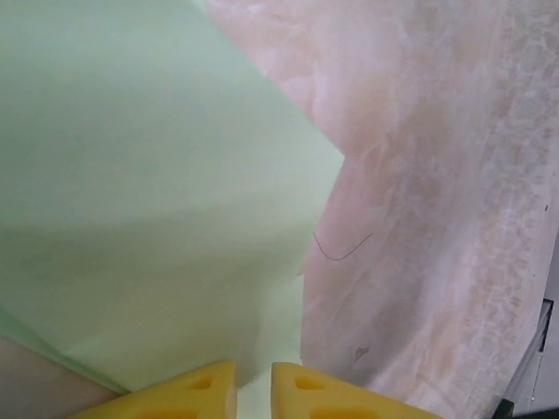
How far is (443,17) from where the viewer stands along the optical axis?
5.88 inches

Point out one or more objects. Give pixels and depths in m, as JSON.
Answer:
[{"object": "green paper", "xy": [108, 181], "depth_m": 0.064}]

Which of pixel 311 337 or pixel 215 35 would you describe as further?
pixel 311 337

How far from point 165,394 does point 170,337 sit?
1.1 centimetres

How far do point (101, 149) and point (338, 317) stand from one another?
0.093m

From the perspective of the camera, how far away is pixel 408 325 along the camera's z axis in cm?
18.1

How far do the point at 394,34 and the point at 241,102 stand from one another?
0.213 feet

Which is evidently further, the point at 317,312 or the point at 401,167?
the point at 401,167

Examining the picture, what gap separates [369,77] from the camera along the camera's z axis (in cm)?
11.9

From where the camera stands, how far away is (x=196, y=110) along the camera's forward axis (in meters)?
0.075

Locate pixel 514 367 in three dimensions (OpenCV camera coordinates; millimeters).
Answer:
(245, 165, 448)

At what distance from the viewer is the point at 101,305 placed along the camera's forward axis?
0.219ft

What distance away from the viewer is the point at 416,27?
0.135 meters

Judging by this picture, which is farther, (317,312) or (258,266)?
(317,312)

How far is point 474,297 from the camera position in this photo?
259 millimetres

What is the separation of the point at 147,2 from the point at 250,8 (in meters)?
0.023

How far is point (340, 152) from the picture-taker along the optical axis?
0.115m

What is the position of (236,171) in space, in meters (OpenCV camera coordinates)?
(-0.009, -0.007, 0.085)
